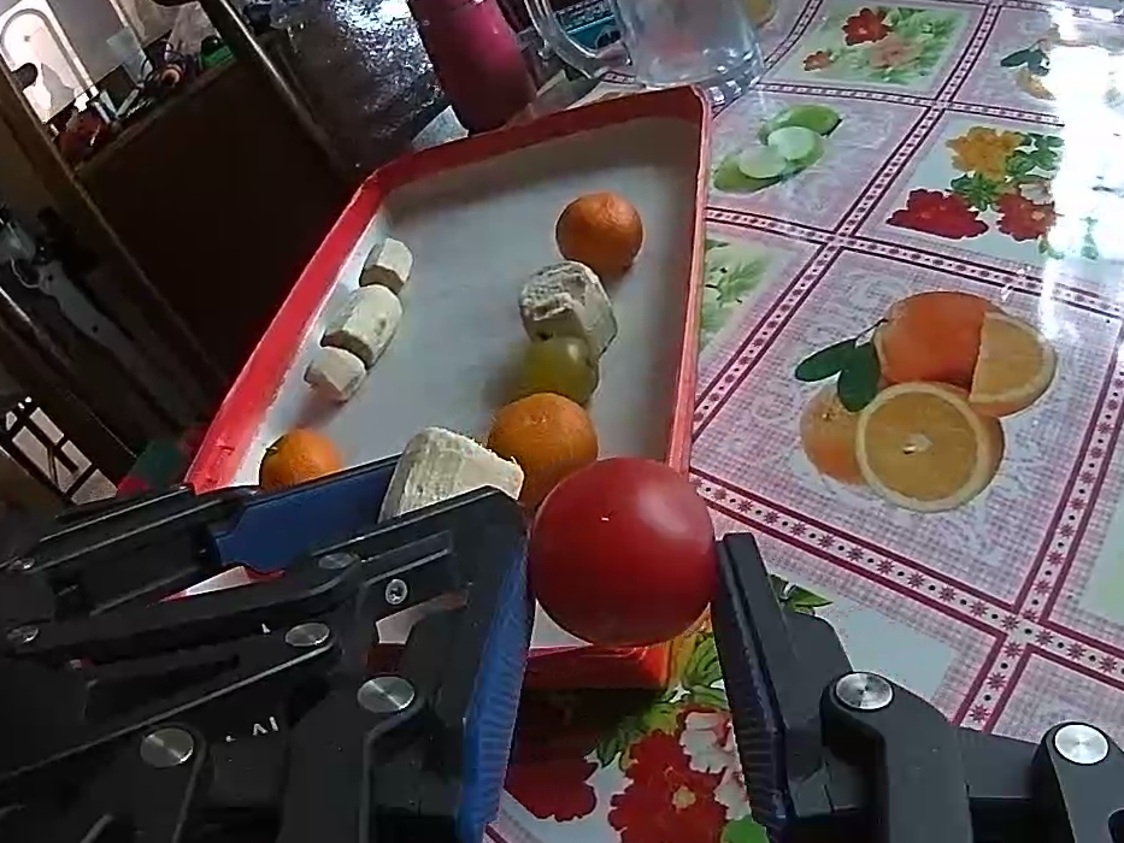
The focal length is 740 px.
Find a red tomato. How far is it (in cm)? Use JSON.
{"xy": [623, 552], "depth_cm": 11.4}
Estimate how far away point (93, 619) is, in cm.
9.6
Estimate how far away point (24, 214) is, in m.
0.921
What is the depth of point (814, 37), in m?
0.433
